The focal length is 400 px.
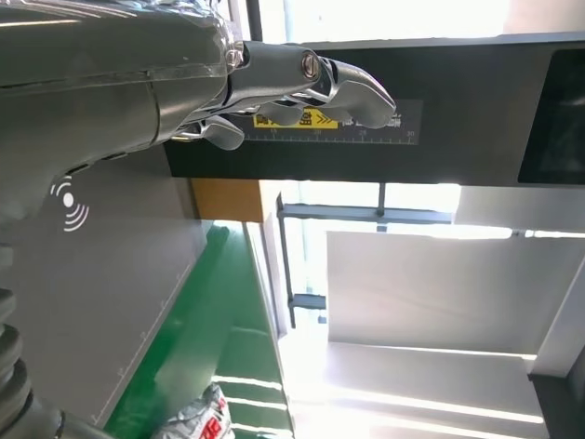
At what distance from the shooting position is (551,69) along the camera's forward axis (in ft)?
1.25

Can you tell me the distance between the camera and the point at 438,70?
397 millimetres

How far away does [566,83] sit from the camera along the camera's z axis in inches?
15.24

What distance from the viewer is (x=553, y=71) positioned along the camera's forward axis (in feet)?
1.26
